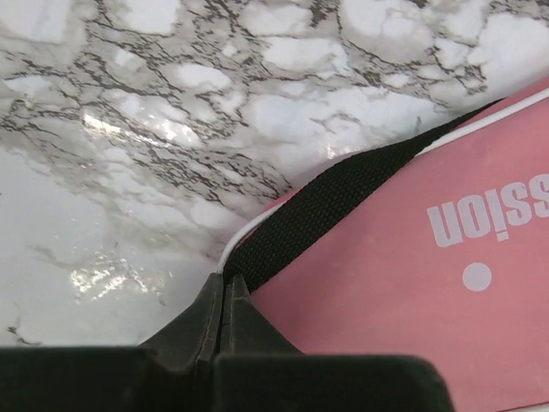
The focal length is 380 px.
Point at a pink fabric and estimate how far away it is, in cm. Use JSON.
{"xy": [383, 285], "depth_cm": 15.6}
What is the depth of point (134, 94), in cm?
14.7
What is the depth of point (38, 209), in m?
0.154
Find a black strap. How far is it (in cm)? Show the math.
Location: (339, 190)
Edge pixels: (337, 164), (365, 199)
Apparent size = √((365 − 337)² + (199 − 164)²) = 45 px
Real size ≈ 1.8 cm
Distance from the camera = focal length × real size ÷ apparent size = 380 × 1.8 ÷ 45 = 15.2 cm
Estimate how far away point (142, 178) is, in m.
0.154
